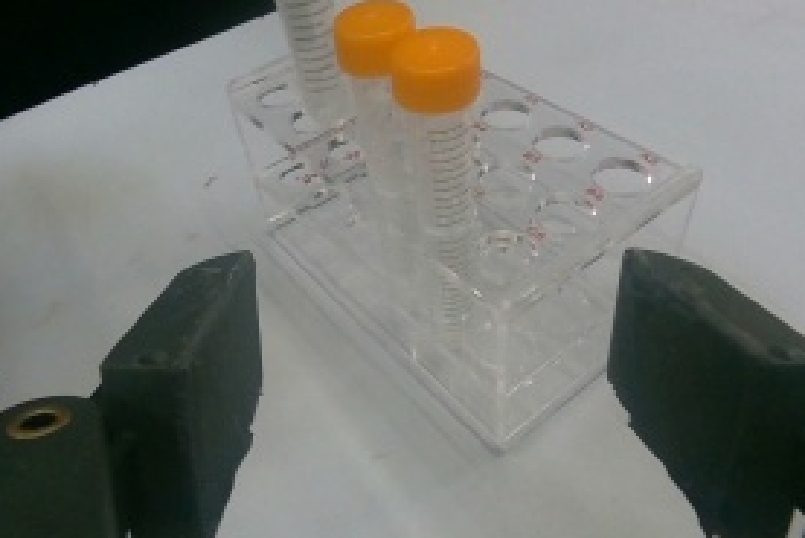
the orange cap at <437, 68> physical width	1.9 centimeters
